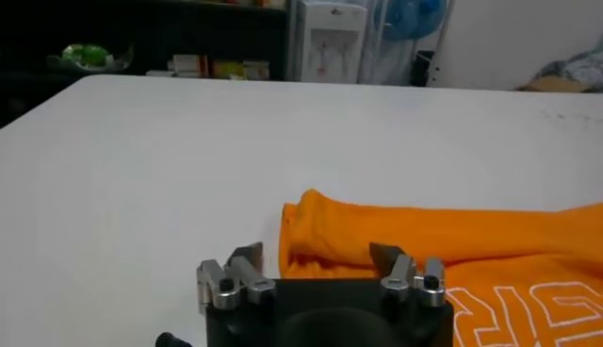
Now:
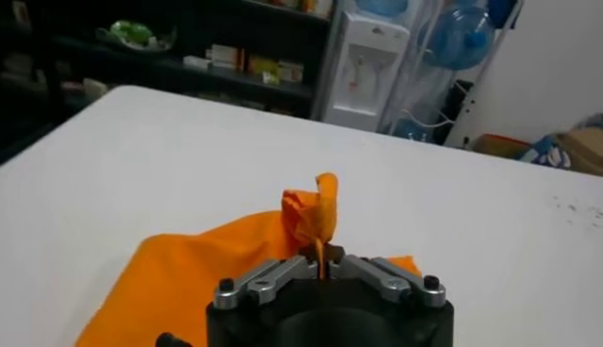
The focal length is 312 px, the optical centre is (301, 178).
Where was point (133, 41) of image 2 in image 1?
[89, 64]
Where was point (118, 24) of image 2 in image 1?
[70, 47]
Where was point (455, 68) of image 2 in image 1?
[415, 37]
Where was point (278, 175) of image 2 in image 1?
[276, 125]
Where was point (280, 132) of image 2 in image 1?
[266, 94]
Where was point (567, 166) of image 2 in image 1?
hidden
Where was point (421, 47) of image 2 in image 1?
[380, 23]
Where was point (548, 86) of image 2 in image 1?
[502, 43]
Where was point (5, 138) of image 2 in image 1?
out of view
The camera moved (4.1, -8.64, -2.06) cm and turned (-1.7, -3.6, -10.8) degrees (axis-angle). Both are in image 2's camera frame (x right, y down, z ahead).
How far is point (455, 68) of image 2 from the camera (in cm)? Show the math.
Same point in image 1: (415, 37)
Lens distortion: small
Corrected for the turn = (415, 37) rotated by (1.7, 3.6, 10.8) degrees = (466, 48)
Parallax in y = 48 - 68 = -20 px
Pixels from centre = 48 - 178 = -130 px
Depth = (focal length · move down - pixels from centre · move ahead) / parallax = (312 · (-8.64) - (-130) · (-2.06)) / (-20) = (-2695.68 - 267.8) / (-20) = -2963.48 / (-20) = 148.2 cm
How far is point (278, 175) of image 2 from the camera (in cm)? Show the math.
Same point in image 1: (276, 125)
Lens distortion: small
Corrected for the turn = (276, 125) rotated by (1.7, 3.6, 10.8) degrees = (307, 114)
Parallax in y = 114 - 175 = -61 px
Pixels from centre = 114 - 178 = -64 px
Depth = (focal length · move down - pixels from centre · move ahead) / parallax = (312 · (-8.64) - (-64) · (-2.06)) / (-61) = (-2695.68 - 131.84) / (-61) = -2827.52 / (-61) = 46.4 cm
